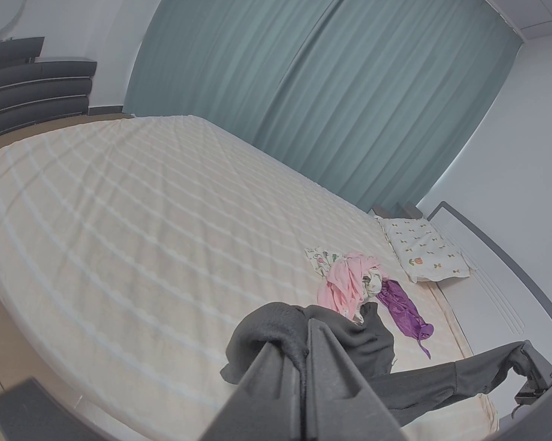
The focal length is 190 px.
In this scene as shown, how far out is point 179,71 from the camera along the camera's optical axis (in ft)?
5.078

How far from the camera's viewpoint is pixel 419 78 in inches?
43.79

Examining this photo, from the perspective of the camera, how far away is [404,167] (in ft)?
4.897

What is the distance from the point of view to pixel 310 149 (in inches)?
64.23

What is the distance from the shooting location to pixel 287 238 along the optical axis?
2.209ft

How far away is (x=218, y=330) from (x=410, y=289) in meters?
0.896

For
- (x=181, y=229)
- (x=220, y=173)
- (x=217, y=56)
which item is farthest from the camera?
(x=217, y=56)

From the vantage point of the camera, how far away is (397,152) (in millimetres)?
1452

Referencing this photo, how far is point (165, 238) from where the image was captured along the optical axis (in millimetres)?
441

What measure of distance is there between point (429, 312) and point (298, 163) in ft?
4.884

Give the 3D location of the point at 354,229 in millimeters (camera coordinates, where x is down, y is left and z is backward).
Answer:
(53, -435, -1034)

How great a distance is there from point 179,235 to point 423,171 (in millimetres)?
1935

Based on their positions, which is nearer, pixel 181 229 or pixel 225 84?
pixel 181 229

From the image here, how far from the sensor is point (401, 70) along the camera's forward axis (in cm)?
113.2

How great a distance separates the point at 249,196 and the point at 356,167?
1222 mm

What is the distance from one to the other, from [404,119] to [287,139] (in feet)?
3.390

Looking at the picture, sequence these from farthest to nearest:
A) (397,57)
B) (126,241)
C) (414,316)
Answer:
(397,57) → (414,316) → (126,241)

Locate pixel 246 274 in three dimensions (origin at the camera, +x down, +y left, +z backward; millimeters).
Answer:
(134, 74, -472)

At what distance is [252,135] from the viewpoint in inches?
66.58

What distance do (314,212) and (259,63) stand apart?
4.593ft

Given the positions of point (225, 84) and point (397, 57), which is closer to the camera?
point (397, 57)

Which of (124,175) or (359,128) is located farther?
(359,128)

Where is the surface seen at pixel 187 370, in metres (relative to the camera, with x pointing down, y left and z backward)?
(0.237, 0.149, -0.254)
